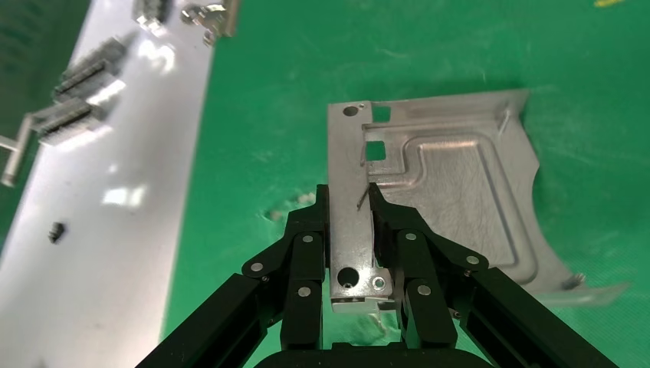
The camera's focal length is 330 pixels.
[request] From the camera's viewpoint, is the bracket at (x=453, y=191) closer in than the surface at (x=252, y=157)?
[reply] Yes.
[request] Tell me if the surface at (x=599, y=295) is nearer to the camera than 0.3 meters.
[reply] Yes.
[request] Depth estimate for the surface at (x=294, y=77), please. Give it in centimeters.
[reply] 27.7 centimeters.
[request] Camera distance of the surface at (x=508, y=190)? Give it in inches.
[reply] 7.2 inches.
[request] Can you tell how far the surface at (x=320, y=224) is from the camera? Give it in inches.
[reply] 5.2 inches.
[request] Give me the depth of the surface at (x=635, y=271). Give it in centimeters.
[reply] 16.2 centimeters.
